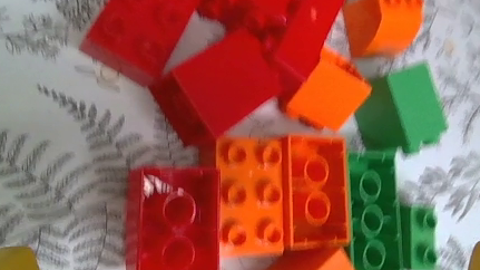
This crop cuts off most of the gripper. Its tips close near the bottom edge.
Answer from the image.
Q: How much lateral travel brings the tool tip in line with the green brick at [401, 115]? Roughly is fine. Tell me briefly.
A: Should be 7 cm to the right.
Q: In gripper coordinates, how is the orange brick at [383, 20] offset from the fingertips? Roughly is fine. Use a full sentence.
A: Move the gripper 7 cm to the right, 1 cm up and 15 cm forward.
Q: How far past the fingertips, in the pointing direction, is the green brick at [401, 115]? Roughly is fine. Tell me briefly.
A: About 12 cm along the axis.
